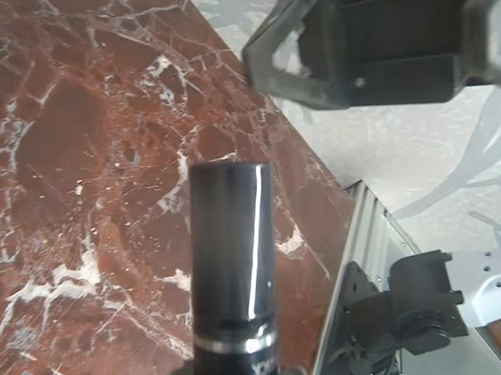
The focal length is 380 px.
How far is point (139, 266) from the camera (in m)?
0.357
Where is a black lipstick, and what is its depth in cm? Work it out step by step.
Pixel: (230, 281)
Edge pixels: (194, 338), (278, 336)
Span in pixels = sqrt((278 - 194)**2 + (338 - 336)**2) = 84 px
Physical span ~ 1.8 cm
Depth = focal length * physical span / span in pixels = 380 * 1.8 / 84 = 8.1 cm
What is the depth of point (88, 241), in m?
0.335
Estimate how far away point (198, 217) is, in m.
0.085
